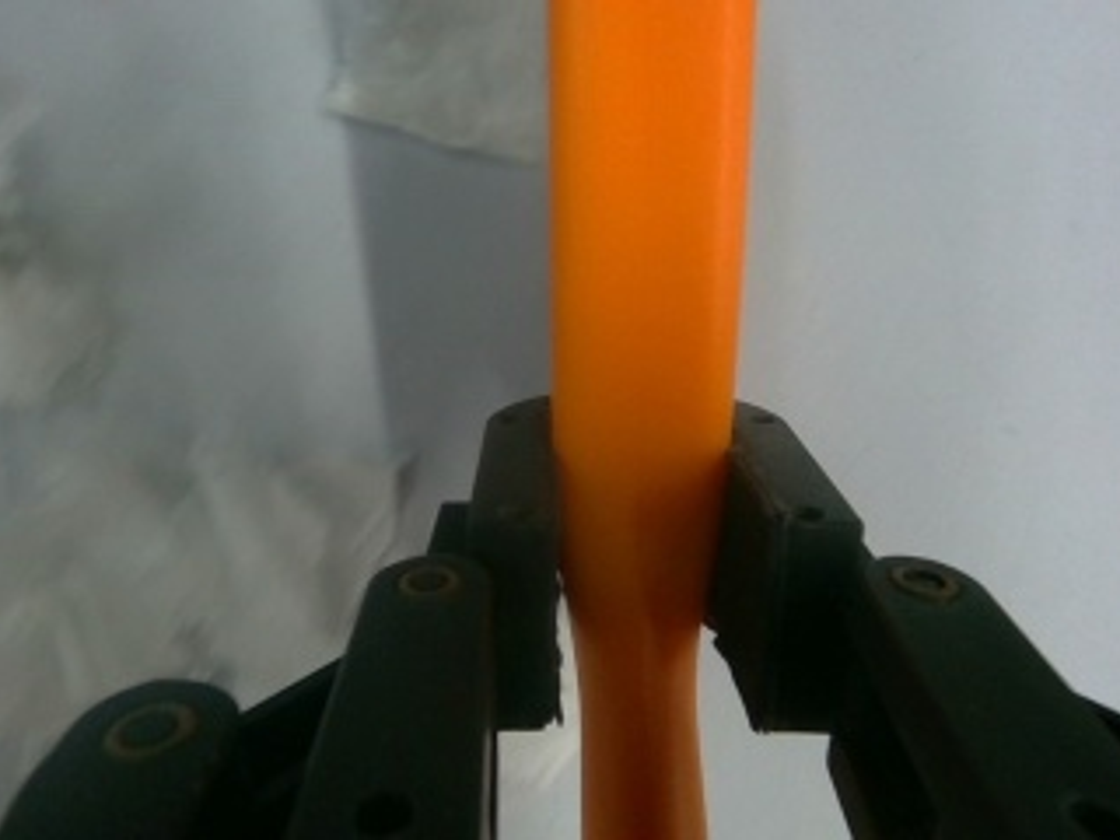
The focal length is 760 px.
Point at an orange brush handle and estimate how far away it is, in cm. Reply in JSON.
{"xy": [652, 57], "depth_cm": 7.6}
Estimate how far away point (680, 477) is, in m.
0.09
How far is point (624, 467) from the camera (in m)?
0.09
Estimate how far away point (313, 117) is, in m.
0.13
